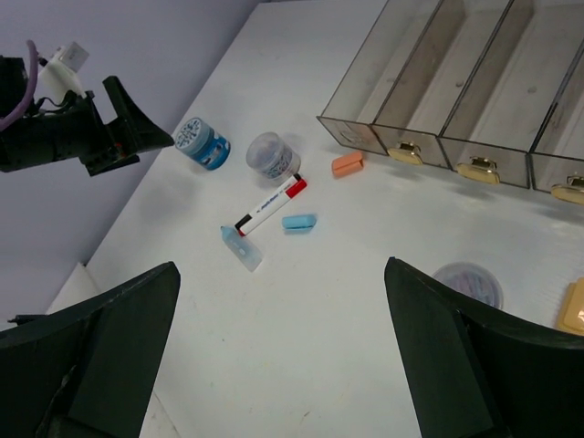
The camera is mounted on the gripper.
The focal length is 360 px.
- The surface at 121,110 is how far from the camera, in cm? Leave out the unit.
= 45.8
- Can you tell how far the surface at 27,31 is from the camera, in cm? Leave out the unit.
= 57.9
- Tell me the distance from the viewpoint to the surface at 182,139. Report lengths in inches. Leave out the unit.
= 23.4
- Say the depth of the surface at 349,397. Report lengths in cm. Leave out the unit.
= 35.2
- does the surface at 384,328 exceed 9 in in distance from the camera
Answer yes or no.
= yes
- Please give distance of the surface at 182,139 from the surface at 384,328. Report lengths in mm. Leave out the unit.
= 435
